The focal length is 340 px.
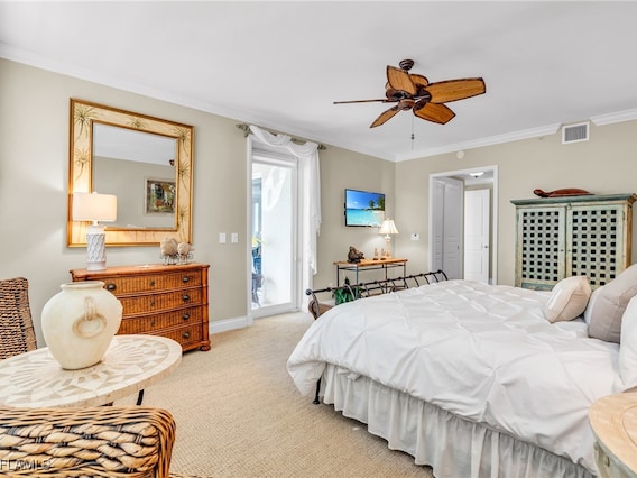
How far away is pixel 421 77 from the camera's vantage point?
2.64 m

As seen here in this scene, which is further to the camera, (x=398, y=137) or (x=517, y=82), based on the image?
(x=398, y=137)

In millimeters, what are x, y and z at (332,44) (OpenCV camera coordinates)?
(115, -1529, 2674)

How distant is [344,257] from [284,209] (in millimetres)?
1300

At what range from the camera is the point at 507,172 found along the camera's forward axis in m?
4.92

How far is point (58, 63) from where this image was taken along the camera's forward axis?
9.97 ft

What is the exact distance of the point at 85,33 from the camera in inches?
104

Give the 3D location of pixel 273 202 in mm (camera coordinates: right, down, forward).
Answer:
(-655, -532, 5008)

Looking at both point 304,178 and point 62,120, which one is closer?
point 62,120

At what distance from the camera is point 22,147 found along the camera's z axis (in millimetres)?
2907

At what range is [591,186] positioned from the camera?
4185 millimetres

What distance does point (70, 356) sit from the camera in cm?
111

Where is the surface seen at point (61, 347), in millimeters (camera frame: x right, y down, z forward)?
(-805, 339, 1101)

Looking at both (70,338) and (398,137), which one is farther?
(398,137)

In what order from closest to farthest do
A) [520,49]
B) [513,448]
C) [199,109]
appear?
[513,448]
[520,49]
[199,109]

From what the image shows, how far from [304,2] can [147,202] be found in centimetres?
241

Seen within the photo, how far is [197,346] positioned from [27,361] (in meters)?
2.24

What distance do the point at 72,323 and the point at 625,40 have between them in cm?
387

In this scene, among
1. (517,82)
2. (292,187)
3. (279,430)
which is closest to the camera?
(279,430)

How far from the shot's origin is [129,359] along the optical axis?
1.23 metres

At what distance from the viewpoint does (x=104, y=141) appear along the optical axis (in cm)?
331

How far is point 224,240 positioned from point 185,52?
201cm

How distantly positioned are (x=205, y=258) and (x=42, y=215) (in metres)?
1.49
